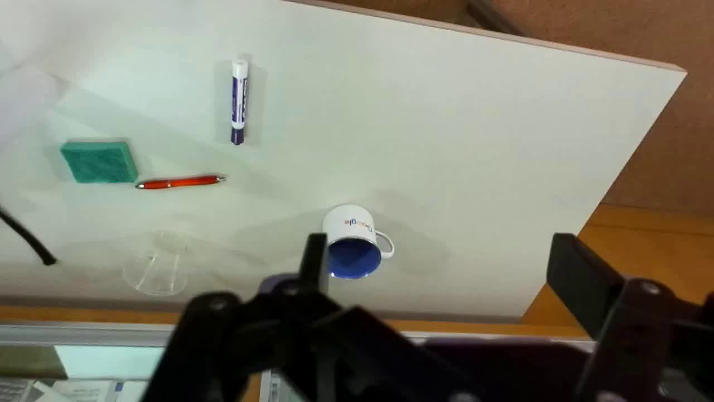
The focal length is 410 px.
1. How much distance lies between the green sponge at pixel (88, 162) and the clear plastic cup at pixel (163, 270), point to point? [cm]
Around 25.2 cm
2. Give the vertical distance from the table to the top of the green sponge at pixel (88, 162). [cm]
Around 1.9 cm
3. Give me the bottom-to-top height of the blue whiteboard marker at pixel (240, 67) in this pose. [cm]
Around 1.7 cm
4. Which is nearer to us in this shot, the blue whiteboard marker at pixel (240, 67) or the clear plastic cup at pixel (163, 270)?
The blue whiteboard marker
